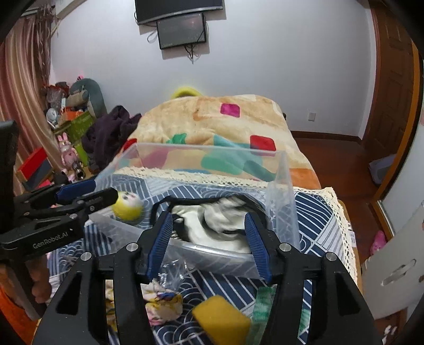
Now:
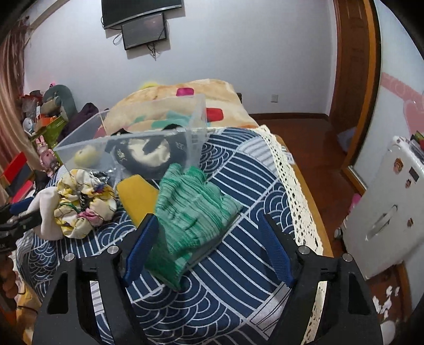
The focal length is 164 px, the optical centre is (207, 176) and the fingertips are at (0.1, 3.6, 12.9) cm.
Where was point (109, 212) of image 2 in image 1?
[174, 316]
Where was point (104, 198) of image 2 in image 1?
[171, 303]
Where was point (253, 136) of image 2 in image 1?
[329, 215]
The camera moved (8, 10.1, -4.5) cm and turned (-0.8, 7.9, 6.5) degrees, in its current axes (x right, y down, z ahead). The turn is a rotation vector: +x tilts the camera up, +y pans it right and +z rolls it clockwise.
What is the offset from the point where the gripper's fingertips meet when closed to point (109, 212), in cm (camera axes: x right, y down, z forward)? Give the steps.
In image 1: (174, 316)
Lens distortion: too large to triangulate
Depth ~ 16.0 cm
Right of the camera ~ -11.3 cm
Down from the camera ~ 4.1 cm
From the fingertips = (right, down, depth) - fingertips = (-11.3, 4.1, 16.0) - (0.1, 3.6, 12.9) = (-11.4, 0.5, 3.1) cm
Between the fingers? no
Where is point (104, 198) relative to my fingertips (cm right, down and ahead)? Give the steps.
In image 1: (171, 303)
Lens distortion: too large to triangulate
Depth ~ 16.1 cm
Right of the camera ~ -11.9 cm
Down from the camera ~ 2.5 cm
From the fingertips = (right, down, depth) - fingertips = (-11.9, 2.5, 16.1) - (0.1, 3.6, 12.9) = (-12.0, -1.1, 3.2) cm
Between the fingers? no
